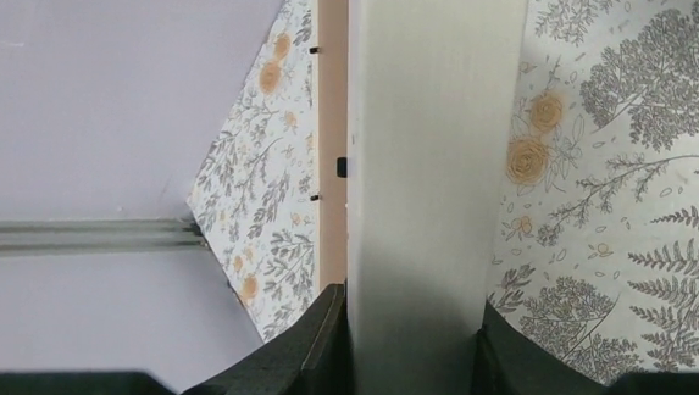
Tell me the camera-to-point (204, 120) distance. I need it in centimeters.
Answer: 70.0 cm.
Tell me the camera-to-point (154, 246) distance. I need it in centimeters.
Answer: 75.8 cm.
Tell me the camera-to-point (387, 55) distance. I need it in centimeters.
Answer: 8.2 cm.
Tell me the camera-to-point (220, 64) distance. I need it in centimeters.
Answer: 65.6 cm.
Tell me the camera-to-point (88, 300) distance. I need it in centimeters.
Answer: 64.3 cm.
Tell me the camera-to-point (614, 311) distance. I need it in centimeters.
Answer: 35.5 cm.
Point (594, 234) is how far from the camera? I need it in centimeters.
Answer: 36.8 cm.
